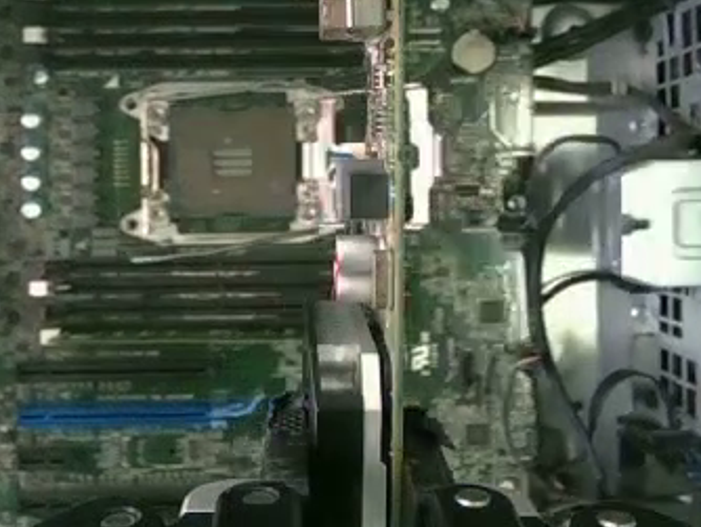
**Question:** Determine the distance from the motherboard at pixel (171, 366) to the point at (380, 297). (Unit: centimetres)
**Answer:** About 26.1cm, straight-line.

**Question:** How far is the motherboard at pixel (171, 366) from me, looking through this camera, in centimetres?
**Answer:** Close to 38.8cm.

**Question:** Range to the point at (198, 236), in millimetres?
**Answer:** I'd say 384mm.

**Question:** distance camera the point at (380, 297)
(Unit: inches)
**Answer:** Around 5.8in.

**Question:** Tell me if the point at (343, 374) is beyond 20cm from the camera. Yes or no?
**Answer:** No

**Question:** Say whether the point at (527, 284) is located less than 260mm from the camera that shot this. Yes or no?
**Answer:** No

